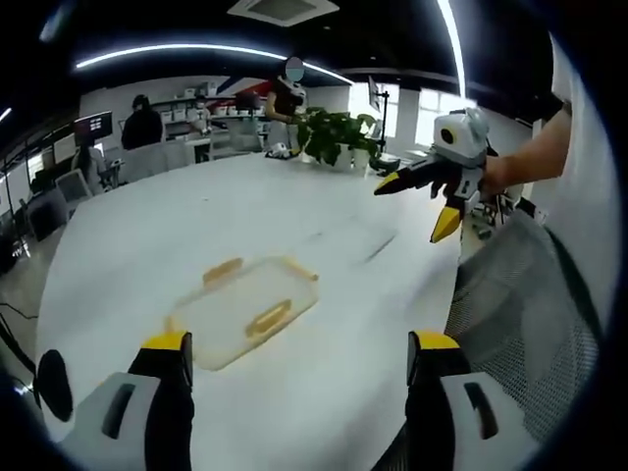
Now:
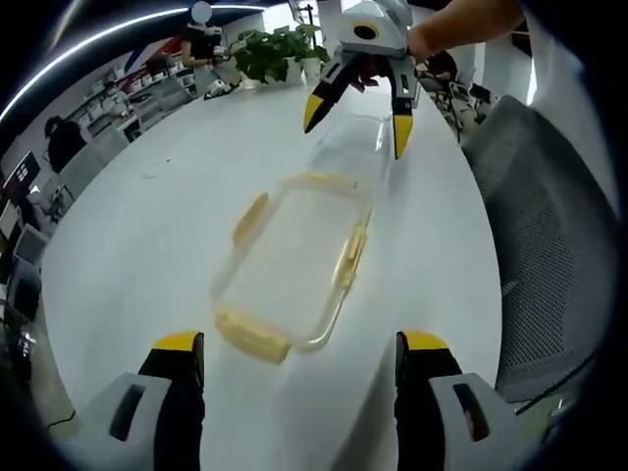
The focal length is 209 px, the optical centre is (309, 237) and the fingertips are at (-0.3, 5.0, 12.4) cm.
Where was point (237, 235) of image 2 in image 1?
[208, 277]
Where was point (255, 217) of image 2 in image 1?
[226, 271]
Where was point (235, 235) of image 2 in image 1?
[205, 276]
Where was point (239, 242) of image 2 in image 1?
[207, 283]
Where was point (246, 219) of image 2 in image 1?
[219, 269]
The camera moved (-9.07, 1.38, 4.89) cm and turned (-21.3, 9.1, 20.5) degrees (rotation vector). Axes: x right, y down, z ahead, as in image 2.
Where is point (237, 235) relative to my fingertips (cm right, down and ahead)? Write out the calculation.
In image 1: (208, 277)
Lens distortion: too large to triangulate
Depth ~ 17.5 cm
Right of the camera ~ -6.2 cm
Down from the camera ~ -0.2 cm
Offset = (right, down, depth) - fingertips = (-6.2, -0.2, 17.5) - (-0.3, 5.0, 12.4) = (-5.9, -5.2, 5.1) cm
Between the fingers? no
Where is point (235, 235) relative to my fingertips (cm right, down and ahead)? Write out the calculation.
In image 1: (205, 276)
Lens distortion: too large to triangulate
Depth ~ 17.2 cm
Right of the camera ~ -6.4 cm
Down from the camera ~ -0.2 cm
Offset = (right, down, depth) - fingertips = (-6.4, -0.2, 17.2) - (-0.3, 5.0, 12.4) = (-6.1, -5.2, 4.8) cm
Between the fingers? no
